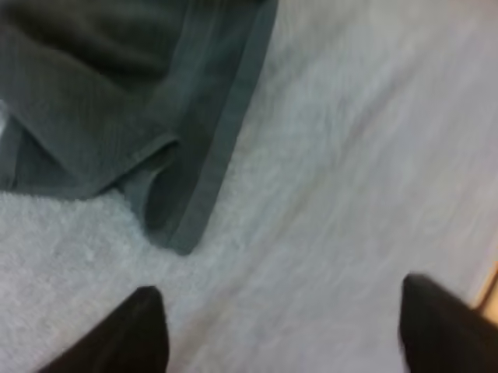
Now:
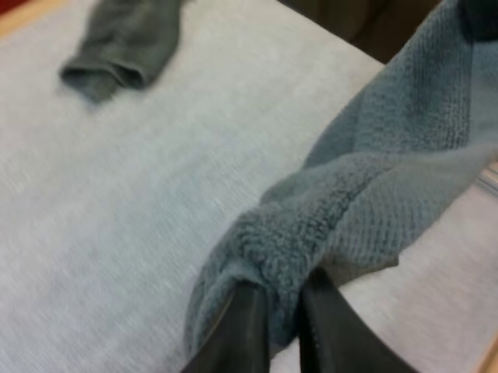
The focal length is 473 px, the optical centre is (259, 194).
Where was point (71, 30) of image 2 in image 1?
out of view
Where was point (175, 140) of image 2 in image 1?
out of view
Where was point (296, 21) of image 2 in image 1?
out of view
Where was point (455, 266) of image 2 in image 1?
out of view
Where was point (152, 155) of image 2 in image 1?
out of view
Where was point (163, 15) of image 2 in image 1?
out of view
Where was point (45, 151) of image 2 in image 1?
out of view
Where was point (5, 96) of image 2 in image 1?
out of view
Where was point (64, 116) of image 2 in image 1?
out of view
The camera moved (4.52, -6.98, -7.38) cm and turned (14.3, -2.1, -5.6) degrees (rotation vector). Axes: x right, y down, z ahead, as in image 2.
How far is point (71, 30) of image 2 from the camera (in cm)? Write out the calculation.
Match in image 1: out of view, so can't triangulate
Estimated depth: about 66.9 cm
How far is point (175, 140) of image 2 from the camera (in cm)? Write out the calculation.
Match in image 1: out of view, so can't triangulate
Estimated depth: about 57.2 cm
